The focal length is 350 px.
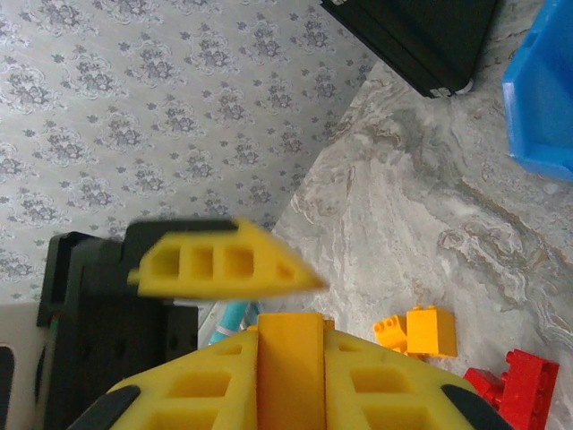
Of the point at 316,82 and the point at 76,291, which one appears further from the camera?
the point at 316,82

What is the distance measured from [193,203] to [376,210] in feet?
1.106

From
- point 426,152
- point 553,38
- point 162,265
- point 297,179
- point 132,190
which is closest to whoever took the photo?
point 162,265

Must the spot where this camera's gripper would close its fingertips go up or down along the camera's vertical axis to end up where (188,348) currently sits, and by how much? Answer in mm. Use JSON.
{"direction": "down", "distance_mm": 26}

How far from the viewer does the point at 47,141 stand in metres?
0.509

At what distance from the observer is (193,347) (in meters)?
0.166

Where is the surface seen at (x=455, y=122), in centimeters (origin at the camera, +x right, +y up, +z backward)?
(19.8, 11.0, -41.0)

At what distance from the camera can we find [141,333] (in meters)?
0.141

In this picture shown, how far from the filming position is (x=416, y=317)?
33.2 cm

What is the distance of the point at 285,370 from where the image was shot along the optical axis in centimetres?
7.7

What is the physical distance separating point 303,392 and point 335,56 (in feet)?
2.046

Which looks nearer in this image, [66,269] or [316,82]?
[66,269]

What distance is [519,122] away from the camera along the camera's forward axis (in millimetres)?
260

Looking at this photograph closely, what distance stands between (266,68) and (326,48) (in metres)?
0.112

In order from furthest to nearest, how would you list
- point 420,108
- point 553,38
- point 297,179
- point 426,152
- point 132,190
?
point 297,179 → point 132,190 → point 420,108 → point 426,152 → point 553,38

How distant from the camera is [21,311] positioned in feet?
0.422

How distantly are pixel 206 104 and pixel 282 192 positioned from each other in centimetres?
22.2

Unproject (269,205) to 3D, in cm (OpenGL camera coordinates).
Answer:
(-3.5, 2.0, -69.9)

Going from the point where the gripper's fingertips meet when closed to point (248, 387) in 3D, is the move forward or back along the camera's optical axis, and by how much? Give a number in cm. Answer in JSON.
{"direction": "back", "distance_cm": 2.9}

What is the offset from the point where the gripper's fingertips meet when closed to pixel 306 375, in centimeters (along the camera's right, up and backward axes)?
(0.3, 0.1, 1.8)

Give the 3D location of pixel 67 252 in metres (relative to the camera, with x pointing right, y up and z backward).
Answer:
(-0.086, -0.014, -0.135)

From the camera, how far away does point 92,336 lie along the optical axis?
0.397 feet

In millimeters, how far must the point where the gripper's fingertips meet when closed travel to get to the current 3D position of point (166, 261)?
55

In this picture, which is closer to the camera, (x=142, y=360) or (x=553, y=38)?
(x=142, y=360)

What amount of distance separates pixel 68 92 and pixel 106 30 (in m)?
0.102

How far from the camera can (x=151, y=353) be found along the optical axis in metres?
0.146

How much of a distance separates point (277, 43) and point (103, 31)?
254 millimetres
